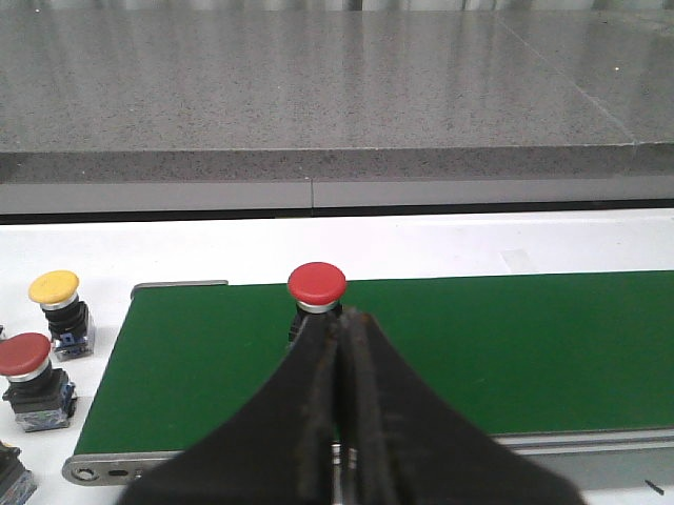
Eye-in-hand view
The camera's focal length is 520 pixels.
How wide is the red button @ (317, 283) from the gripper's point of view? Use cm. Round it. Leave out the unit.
3

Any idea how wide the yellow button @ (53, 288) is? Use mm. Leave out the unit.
37

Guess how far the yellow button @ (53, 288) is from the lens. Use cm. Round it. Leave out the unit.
42

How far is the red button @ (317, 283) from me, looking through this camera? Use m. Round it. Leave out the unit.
0.31

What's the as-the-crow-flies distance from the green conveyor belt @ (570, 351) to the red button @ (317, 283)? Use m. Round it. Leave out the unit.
0.20

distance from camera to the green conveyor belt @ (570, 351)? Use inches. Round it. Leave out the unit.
15

